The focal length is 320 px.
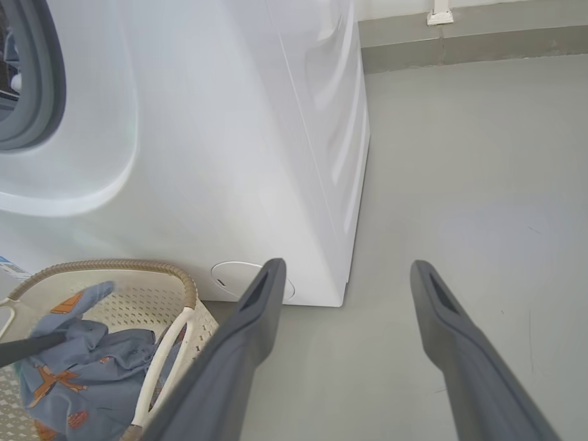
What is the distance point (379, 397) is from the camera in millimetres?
314

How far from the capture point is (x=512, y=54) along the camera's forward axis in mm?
640

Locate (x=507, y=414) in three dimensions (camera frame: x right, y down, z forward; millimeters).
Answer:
(38, 35, 51)

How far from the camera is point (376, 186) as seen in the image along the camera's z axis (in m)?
0.516

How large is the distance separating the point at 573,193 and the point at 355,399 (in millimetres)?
405

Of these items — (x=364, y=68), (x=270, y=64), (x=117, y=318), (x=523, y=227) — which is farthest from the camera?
(x=364, y=68)

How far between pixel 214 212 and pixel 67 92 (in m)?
0.138

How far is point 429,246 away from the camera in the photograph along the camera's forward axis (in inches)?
16.20

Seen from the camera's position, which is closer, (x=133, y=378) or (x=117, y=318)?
(x=133, y=378)

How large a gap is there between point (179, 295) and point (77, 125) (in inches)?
8.37

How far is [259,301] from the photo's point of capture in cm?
8.1

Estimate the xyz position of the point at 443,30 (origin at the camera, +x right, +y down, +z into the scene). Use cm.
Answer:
(34.8, -44.8, 68.7)

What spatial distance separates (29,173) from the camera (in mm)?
339

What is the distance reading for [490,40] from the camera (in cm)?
63.7

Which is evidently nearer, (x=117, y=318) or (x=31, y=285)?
(x=31, y=285)

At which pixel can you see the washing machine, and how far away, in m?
(216, 147), 0.231 m

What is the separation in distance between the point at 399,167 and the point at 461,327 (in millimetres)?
498

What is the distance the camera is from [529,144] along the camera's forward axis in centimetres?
47.3
